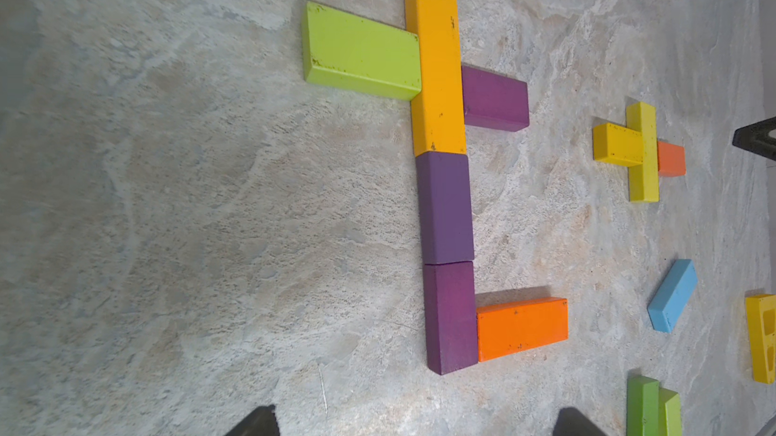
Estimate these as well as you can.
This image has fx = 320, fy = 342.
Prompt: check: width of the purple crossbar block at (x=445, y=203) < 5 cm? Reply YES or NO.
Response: YES.

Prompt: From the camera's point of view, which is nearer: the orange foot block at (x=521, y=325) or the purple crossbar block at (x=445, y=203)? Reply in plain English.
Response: That would be the purple crossbar block.

